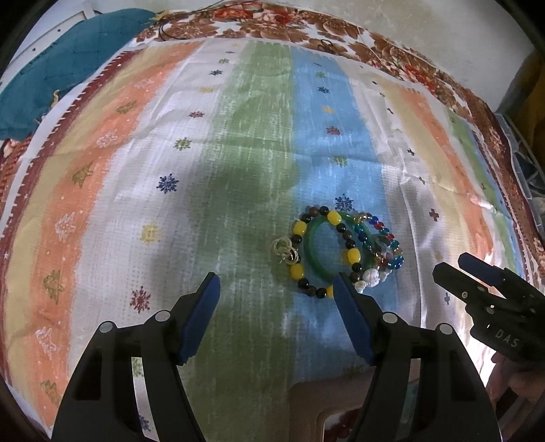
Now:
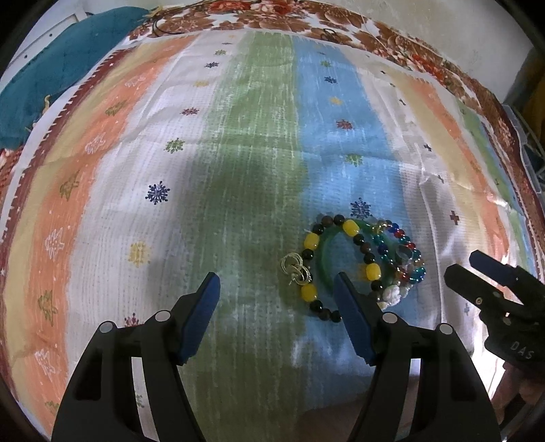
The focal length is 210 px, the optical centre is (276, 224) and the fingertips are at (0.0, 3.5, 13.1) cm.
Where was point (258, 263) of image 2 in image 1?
[254, 245]
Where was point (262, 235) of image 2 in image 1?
[257, 221]
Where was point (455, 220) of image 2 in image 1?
[434, 217]
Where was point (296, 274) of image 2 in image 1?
[286, 254]
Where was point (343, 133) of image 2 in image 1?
[332, 138]
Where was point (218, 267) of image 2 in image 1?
[219, 246]
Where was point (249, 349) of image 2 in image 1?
[244, 317]
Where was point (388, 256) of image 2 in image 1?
[368, 243]
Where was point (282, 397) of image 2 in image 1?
[273, 366]
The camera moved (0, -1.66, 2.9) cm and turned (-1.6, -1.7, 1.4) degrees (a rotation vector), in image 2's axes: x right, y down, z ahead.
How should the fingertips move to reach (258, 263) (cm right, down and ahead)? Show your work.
Match in image 1: (254, 245)
Lens distortion: small
Corrected for the turn = (254, 245) rotated by (1.6, 1.7, -1.4) degrees = (261, 239)
Disparity in y = 239 - 263 = -24 px
Pixels from centre = 239 - 224 = 15 px
Depth = (focal length * move down - pixels from centre * move ahead) / disparity = (210 * (-1.66) - 15 * 2.9) / (-24) = (-348.6 - 43.5) / (-24) = -392.1 / (-24) = 16.3 cm
Right of the camera = (x - centre x) * depth / focal length = (258 - 276) * 16.3 / 210 = -1.4 cm
Down from the camera = (y - centre y) * depth / focal length = (263 - 224) * 16.3 / 210 = 3.0 cm
From the fingertips = (right, down, depth) - fingertips = (-1.4, 3.0, 16.3) - (0.0, 3.5, 13.1) = (-1.4, -0.5, 3.2) cm
Would closing now pinch that exact spot? no
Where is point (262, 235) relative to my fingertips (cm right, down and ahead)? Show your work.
Match in image 1: (257, 221)
Lens distortion: small
Corrected for the turn = (257, 221) rotated by (1.6, 1.7, -1.4) degrees = (263, 216)
Disparity in y = 216 - 235 = -19 px
Pixels from centre = 216 - 224 = -8 px
Depth = (focal length * move down - pixels from centre * move ahead) / disparity = (210 * (-1.66) - (-8) * 2.9) / (-19) = (-348.6 - (-23.2)) / (-19) = -325.4 / (-19) = 17.1 cm
Right of the camera = (x - centre x) * depth / focal length = (262 - 276) * 17.1 / 210 = -1.1 cm
Down from the camera = (y - centre y) * depth / focal length = (235 - 224) * 17.1 / 210 = 0.9 cm
From the fingertips = (right, down, depth) - fingertips = (-1.1, 0.9, 17.1) - (0.0, 3.5, 13.1) = (-1.1, -2.6, 4.0) cm
Would closing now pinch that exact spot? no
